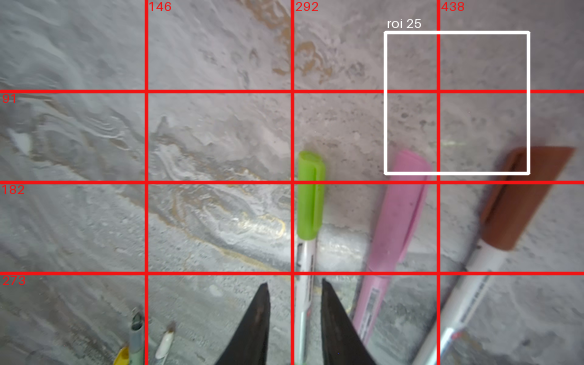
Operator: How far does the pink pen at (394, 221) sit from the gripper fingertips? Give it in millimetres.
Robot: ~56 mm
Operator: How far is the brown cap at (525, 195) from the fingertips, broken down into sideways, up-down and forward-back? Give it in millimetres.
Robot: right: 90 mm, up: 47 mm, forward: 5 mm
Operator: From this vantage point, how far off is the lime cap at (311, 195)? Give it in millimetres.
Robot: ~98 mm
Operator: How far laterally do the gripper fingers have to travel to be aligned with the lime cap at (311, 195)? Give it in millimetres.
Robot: right: 10 mm
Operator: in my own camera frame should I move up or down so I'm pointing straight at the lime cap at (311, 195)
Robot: up
